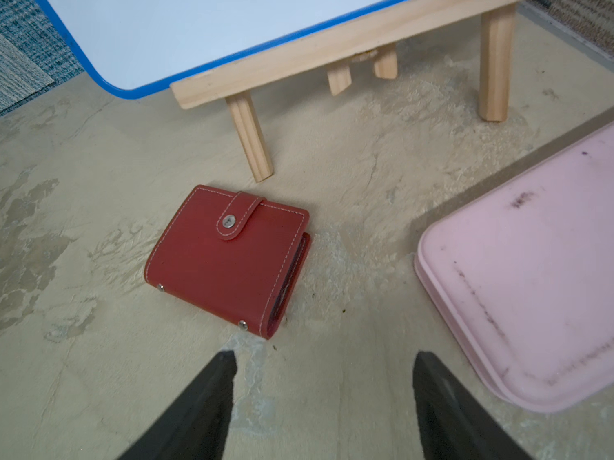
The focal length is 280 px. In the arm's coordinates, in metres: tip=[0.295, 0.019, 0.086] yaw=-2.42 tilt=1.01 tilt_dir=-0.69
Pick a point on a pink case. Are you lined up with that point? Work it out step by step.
Pink case: at (569, 273)
Going straight down, the gripper lands at: (356, 375)
Error right in the image ≈ 0.106 m
Error up in the image ≈ 0.039 m
Image right, in the arm's axes = (cos(yaw), sin(yaw)) = (cos(-2.42), sin(-2.42)) = (-0.751, -0.661)
Image up, in the arm's axes = (-sin(yaw), cos(yaw)) = (0.661, -0.751)
Move = error right * image right + error up * image up = 0.106 * (-0.751, -0.661) + 0.039 * (0.661, -0.751) = (-0.054, -0.099) m
Goal = tip + move = (0.295, 0.019) + (-0.054, -0.099) = (0.241, -0.080) m
Length of the move = sqrt((-0.054)^2 + (-0.099)^2) = 0.113 m
Lined up (within 0.02 m)? 0.113 >= 0.02, so no
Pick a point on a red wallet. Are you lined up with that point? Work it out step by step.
Red wallet: at (226, 258)
Going straight down, the gripper lands at: (356, 375)
Error right in the image ≈ -0.082 m
Error up in the image ≈ 0.064 m
Image right, in the arm's axes = (cos(yaw), sin(yaw)) = (cos(-2.42), sin(-2.42)) = (-0.751, -0.661)
Image up, in the arm's axes = (-sin(yaw), cos(yaw)) = (0.661, -0.751)
Move = error right * image right + error up * image up = -0.082 * (-0.751, -0.661) + 0.064 * (0.661, -0.751) = (0.104, 0.006) m
Goal = tip + move = (0.295, 0.019) + (0.104, 0.006) = (0.399, 0.025) m
Length of the move = sqrt(0.104^2 + 0.006^2) = 0.104 m
Lined up (within 0.02 m)? 0.104 >= 0.02, so no
